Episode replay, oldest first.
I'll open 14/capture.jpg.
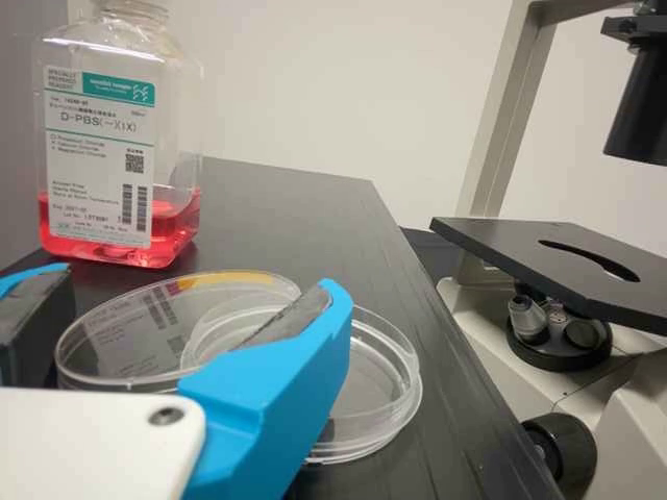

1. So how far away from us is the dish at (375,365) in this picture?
Approx. 193mm
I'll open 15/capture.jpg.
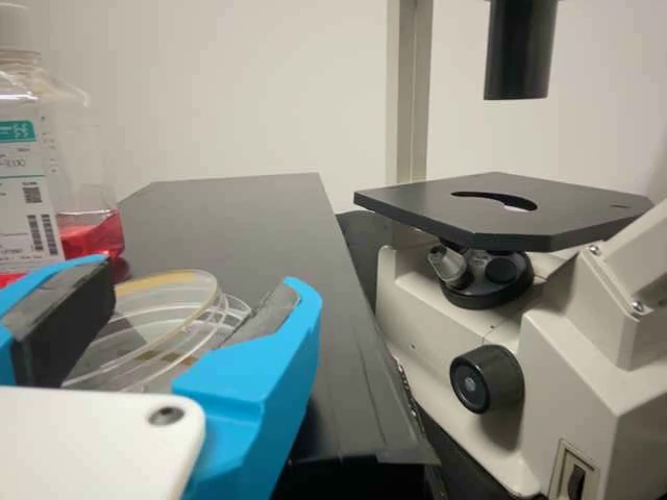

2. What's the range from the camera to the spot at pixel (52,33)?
Approx. 893mm
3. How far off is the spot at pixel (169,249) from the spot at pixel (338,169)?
Approx. 767mm
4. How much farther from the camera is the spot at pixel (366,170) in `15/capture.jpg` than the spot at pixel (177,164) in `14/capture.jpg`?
786mm
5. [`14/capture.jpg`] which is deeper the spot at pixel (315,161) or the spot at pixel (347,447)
The spot at pixel (315,161)
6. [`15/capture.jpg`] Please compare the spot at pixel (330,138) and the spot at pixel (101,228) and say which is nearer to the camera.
The spot at pixel (101,228)
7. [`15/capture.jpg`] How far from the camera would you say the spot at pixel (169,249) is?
Approx. 301mm
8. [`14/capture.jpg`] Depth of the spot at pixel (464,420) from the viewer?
Approx. 171mm
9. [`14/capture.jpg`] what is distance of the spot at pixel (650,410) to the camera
Approx. 273mm
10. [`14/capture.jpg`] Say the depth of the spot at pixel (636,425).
Approx. 276mm
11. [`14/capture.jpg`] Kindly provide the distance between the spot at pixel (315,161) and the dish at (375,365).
Approx. 917mm
